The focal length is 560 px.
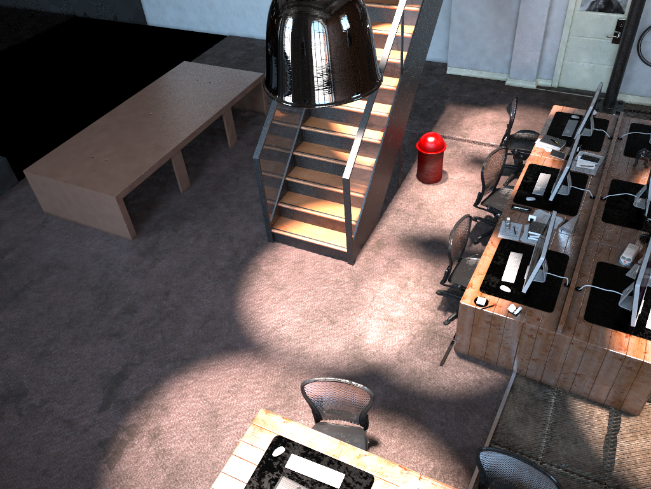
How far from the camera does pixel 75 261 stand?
7.28 metres

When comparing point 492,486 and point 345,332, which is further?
point 345,332

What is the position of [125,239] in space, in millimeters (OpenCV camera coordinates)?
(-2677, -72, 7547)

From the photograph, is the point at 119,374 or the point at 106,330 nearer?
the point at 119,374

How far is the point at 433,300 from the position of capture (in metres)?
6.34

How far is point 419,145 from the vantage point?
771cm

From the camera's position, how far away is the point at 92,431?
5.41 meters

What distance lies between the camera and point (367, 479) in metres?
4.11

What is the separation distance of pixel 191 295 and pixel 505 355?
3583 mm

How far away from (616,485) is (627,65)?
22.6 ft

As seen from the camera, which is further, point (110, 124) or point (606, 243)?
point (110, 124)

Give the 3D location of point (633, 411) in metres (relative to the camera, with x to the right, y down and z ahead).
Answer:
(2.79, 1.51, 5.12)

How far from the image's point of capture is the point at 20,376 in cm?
596

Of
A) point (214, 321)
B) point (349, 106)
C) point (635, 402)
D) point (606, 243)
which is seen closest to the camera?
point (635, 402)

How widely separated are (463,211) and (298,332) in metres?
2.86

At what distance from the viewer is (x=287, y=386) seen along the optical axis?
18.5 ft

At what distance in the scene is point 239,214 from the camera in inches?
306

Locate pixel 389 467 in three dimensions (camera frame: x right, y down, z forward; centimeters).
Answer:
(47, 165, 417)

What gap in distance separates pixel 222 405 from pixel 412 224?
3362mm

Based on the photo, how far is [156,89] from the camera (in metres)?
9.21

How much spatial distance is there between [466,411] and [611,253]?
85.6 inches

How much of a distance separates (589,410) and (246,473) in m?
3.19

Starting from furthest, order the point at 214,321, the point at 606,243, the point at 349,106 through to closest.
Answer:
the point at 349,106 > the point at 214,321 > the point at 606,243
